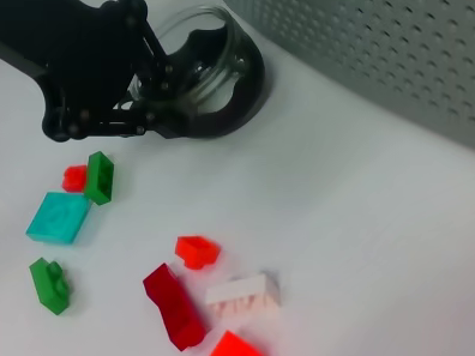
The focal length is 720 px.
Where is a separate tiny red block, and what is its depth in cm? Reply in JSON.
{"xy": [199, 252], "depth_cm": 36.3}
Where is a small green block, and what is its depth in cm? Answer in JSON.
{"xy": [53, 290], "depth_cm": 40.1}
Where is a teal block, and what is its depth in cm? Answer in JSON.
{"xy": [55, 224], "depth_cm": 44.0}
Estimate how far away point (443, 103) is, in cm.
30.9
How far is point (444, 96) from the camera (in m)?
0.30
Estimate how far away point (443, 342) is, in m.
0.28
